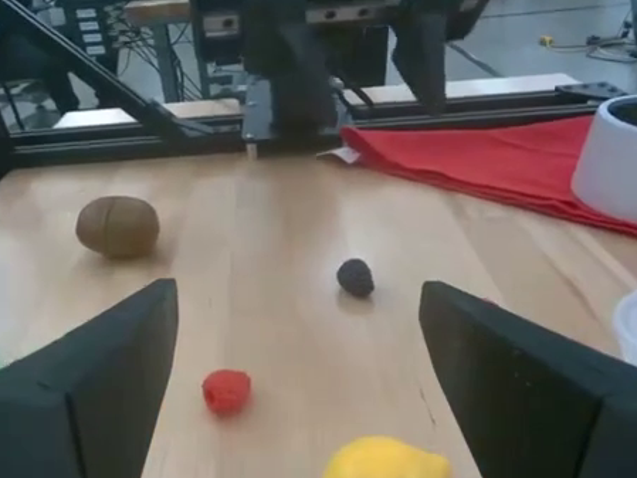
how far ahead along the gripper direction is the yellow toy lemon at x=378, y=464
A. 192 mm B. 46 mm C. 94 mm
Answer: B.
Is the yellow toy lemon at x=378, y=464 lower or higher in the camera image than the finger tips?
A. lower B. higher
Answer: A.
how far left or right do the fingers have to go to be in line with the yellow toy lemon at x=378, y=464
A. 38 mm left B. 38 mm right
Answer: B.
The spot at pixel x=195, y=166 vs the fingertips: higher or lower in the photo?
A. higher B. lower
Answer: A.
